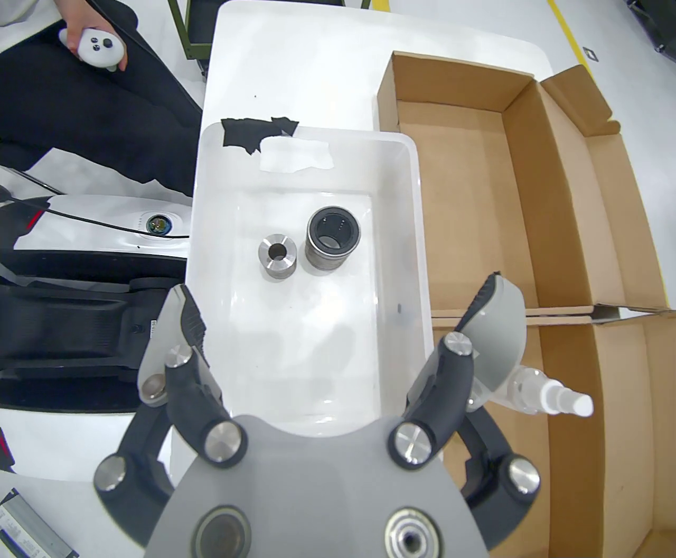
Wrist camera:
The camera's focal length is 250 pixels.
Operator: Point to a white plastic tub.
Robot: <310, 343>
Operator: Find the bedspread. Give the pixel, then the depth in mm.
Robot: I can't spot any bedspread.
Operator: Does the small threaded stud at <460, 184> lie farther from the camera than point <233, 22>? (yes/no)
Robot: The camera can't see the small threaded stud from here.
